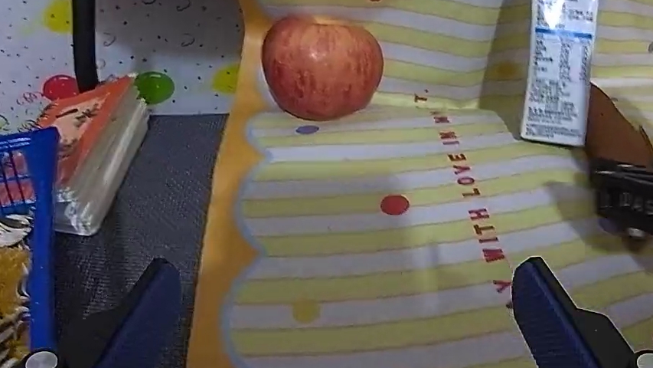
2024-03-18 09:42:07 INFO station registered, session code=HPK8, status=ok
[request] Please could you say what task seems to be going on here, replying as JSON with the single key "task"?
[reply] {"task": "moving an open gripper over a cloth-covered surface, possibly to pick up an item"}
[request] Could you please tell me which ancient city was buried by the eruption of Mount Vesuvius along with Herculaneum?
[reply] Pompeii
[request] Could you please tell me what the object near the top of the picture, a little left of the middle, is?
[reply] It is a red apple.
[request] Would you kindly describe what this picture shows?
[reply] A gripper's two dark fingers reach over a yellow-and-white striped cloth with an apple and a white printed carton on it, while a blue plastic basket and an orange-topped stack sit to the left.
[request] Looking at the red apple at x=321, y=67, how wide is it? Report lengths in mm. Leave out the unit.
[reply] 80
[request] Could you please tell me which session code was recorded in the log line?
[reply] The session code recorded was HPK8.
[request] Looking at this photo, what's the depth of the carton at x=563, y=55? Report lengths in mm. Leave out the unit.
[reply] 250
